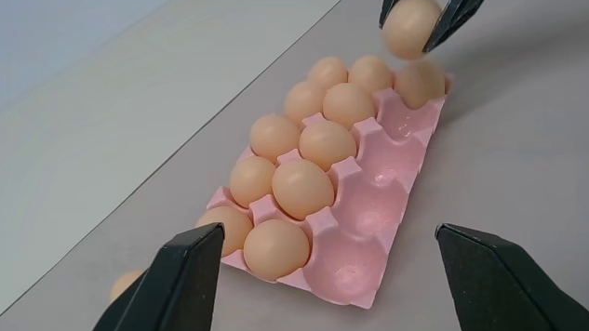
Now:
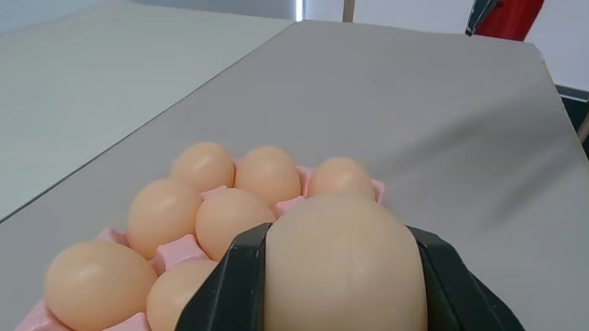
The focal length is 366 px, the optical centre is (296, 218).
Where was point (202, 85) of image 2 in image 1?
[327, 11]
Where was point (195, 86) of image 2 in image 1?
[322, 12]
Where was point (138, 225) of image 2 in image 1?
[291, 109]
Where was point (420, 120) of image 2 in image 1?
[516, 19]
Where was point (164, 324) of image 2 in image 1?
[308, 150]
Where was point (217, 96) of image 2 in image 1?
[339, 19]
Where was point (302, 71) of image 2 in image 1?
out of view
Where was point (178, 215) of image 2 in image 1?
[313, 102]
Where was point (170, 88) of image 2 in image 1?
[303, 18]
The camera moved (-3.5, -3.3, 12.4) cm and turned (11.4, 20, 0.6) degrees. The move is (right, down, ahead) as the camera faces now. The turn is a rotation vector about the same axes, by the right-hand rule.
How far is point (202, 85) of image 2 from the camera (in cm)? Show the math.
In image 1: (327, 11)
Lens distortion: small
Without the rotation = (327, 11) rotated by (-11.4, -20, -0.6) degrees = (198, 94)
Parallax in y = 94 - 85 = 9 px, too small to triangulate
Depth ≈ 39.9 cm
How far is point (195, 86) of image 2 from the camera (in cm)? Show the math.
In image 1: (322, 12)
Lens distortion: small
Without the rotation = (322, 12) rotated by (-11.4, -20, -0.6) degrees = (193, 95)
Parallax in y = 95 - 86 = 9 px, too small to triangulate
Depth ≈ 39.6 cm
